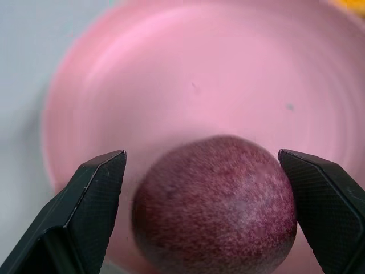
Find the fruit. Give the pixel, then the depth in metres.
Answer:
(216, 206), 0.067 metres

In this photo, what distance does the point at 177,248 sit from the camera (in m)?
0.066

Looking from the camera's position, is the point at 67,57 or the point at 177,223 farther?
the point at 67,57

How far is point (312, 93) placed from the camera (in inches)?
5.13

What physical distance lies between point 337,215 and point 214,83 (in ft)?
0.316

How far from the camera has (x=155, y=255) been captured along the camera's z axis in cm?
7.0

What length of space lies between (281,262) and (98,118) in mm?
117

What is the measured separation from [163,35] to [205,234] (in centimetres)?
13.6

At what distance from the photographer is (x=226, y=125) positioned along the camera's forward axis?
0.129 metres

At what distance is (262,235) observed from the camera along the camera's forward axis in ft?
0.215

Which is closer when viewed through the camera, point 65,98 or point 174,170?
point 174,170

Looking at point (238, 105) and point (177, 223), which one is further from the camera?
point (238, 105)

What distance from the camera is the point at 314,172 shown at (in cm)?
7.6

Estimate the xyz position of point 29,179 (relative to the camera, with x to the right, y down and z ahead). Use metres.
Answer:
(-0.089, 0.024, 0.129)

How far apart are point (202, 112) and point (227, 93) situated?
20 mm

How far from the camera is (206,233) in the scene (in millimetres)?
65

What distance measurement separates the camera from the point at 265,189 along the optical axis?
0.232 feet

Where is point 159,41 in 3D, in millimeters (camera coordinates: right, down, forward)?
(-16, -67, 155)
